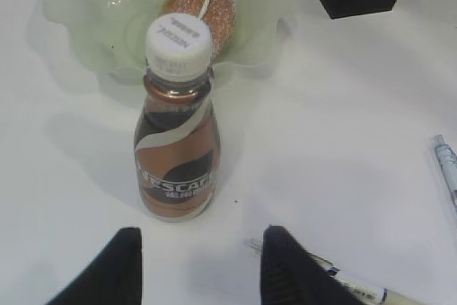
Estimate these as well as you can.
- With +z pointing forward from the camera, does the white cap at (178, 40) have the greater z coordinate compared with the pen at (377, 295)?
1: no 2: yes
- 1
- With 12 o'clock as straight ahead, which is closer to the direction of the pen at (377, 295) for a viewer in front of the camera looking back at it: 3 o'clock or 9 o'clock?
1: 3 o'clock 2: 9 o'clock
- 2
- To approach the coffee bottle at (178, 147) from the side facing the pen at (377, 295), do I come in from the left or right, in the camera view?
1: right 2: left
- 1
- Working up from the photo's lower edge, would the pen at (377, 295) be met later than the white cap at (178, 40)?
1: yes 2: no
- 2
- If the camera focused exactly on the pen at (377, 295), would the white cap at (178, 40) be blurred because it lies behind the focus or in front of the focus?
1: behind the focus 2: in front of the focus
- 2
